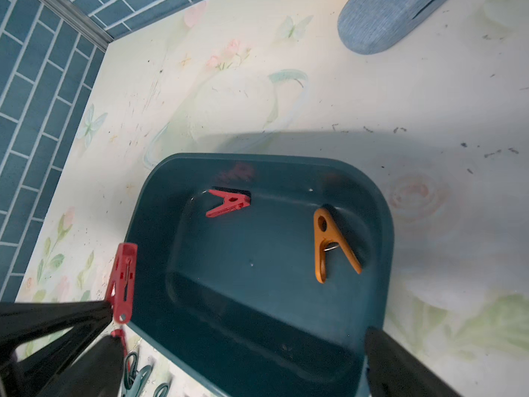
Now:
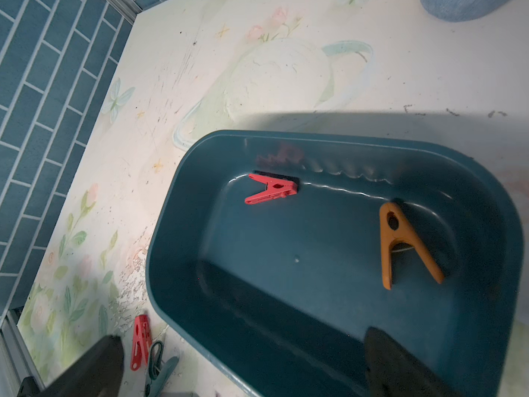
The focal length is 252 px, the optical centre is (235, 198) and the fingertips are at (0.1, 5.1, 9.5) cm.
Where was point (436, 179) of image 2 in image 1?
[349, 188]
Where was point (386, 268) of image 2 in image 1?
[318, 265]
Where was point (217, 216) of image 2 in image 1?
[183, 231]
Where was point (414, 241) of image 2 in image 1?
[339, 240]
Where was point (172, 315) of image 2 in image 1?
[144, 327]
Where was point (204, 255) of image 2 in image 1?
[172, 267]
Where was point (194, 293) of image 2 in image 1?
[164, 304]
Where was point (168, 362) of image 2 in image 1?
[142, 371]
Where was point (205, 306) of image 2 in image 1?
[173, 315]
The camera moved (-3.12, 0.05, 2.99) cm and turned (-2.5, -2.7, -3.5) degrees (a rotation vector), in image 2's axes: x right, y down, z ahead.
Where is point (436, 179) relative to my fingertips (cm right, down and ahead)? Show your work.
In image 1: (349, 188)
Lens distortion: small
With the camera's turn undone = (349, 188) rotated by (2.5, 2.7, 3.5) degrees = (365, 184)
Shift in x = 365 − 436 = -71 px
Pixels from centre = 365 − 235 = 130 px
Depth = (focal length × move right − pixels from centre × move ahead) / shift = (252 × (-3.12) − 130 × 2.99) / (-71) = (-786.24 − 388.7) / (-71) = -1174.94 / (-71) = 16.5 cm
Right of the camera = (x − centre x) × depth / focal length = (436 − 235) × 16.5 / 252 = 13.2 cm
Down from the camera = (y − centre y) × depth / focal length = (179 − 198) × 16.5 / 252 = -1.2 cm
Offset = (right, down, depth) − fingertips = (13.2, -1.2, 16.5) − (0.1, 5.1, 9.5) = (13.1, -6.3, 7.0) cm
Would closing now pinch that exact spot? no
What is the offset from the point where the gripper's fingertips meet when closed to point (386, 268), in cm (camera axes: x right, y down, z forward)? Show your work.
In image 1: (318, 265)
Lens distortion: small
With the camera's turn undone = (318, 265) rotated by (2.5, 2.7, 3.5) degrees = (326, 260)
Shift in x = 326 − 386 = -60 px
Pixels from centre = 326 − 235 = 91 px
Depth = (focal length × move right − pixels from centre × move ahead) / shift = (252 × (-3.12) − 91 × 2.99) / (-60) = (-786.24 − 272.09) / (-60) = -1058.33 / (-60) = 17.6 cm
Right of the camera ≈ 10.5 cm
Down from the camera ≈ 4.6 cm
Offset = (right, down, depth) − fingertips = (10.5, 4.6, 17.6) − (0.1, 5.1, 9.5) = (10.4, -0.5, 8.1) cm
Would closing now pinch that exact spot? no
